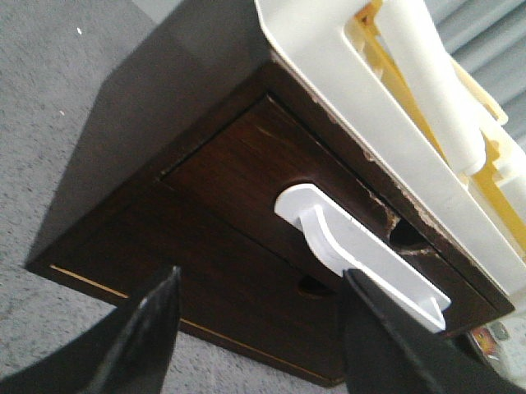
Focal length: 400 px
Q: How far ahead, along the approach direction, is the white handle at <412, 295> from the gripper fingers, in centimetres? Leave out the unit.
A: 16.2
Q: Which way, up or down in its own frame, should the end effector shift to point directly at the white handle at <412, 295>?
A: down
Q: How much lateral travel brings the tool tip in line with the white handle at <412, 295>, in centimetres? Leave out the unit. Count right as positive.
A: +11.6
